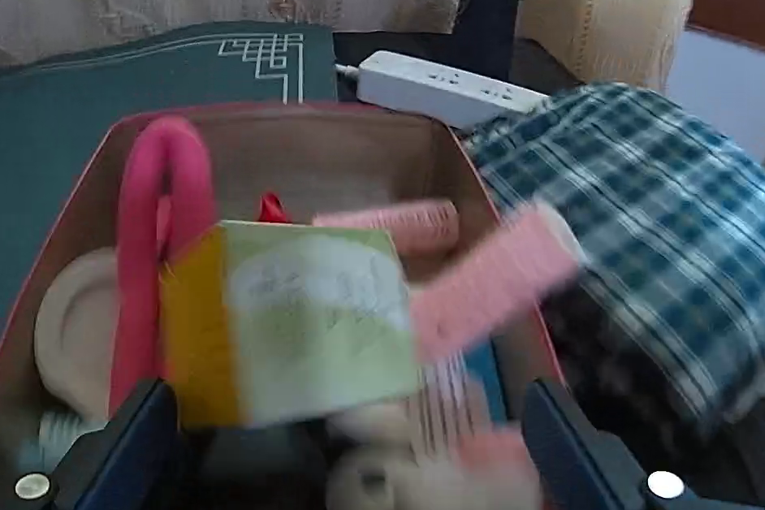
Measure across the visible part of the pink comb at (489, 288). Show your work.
Real size ≈ 2.6 cm
Edges: (464, 253), (513, 321)
Size in pixels = sqrt((513 - 464)^2 + (321 - 253)^2) = 84 px
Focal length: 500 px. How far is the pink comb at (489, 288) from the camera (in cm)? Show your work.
Distance = focal length * real size / size in pixels = 500 * 2.6 / 84 = 15.5 cm
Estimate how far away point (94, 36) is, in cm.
44.1
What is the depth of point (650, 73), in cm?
39.0
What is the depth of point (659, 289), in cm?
17.1
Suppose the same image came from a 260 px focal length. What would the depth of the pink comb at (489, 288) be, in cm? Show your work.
Distance = focal length * real size / size in pixels = 260 * 2.6 / 84 = 8.0 cm
